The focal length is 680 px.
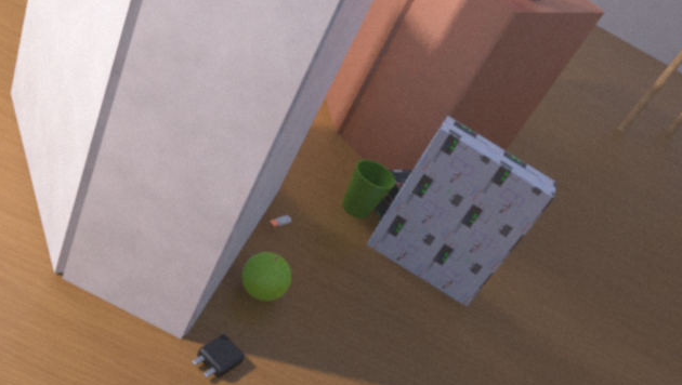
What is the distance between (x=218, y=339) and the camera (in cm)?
90.2

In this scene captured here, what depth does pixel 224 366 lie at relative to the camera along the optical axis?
2.867 feet

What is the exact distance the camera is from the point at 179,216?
795mm

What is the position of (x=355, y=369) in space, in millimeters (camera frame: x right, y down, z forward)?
(21, 258, 988)

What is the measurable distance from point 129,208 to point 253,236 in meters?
0.326

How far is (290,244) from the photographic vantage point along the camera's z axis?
1133 millimetres

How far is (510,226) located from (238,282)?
446 millimetres

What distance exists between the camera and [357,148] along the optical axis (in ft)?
4.728

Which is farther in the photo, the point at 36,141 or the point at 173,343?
the point at 36,141

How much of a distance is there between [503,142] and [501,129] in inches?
3.63

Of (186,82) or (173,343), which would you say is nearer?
(186,82)

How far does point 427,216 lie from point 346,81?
1.444 ft

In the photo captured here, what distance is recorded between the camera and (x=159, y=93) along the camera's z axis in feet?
2.352

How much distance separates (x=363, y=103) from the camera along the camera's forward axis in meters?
1.407

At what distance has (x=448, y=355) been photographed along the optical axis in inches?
43.03

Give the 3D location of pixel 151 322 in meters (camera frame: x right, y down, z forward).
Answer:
(-0.248, 0.171, 0.899)
